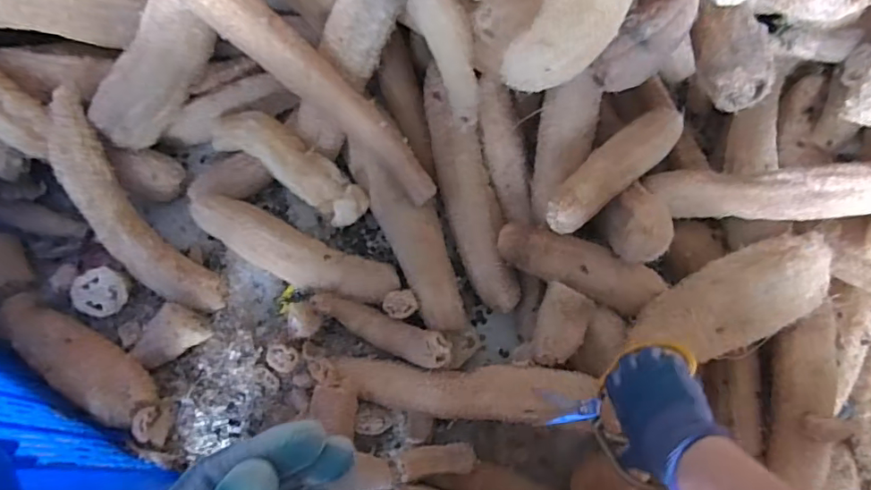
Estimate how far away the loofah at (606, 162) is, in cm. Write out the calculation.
Endpoints: (546, 223), (680, 112)
Real size: about 21.1 cm
Apparent size = sqrt((680 - 546)^2 + (223 - 112)^2) = 174 px
Focal length: about 520 px
Distance from the camera = focal length * real size / apparent size = 520 * 21.1 / 174 = 63.1 cm
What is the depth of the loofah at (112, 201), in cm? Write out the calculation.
Endpoints: (52, 93), (220, 310)
Real size: about 35.4 cm
Apparent size = sqrt((220 - 52)^2 + (310 - 93)^2) = 274 px
Distance from the camera = focal length * real size / apparent size = 520 * 35.4 / 274 = 67.2 cm
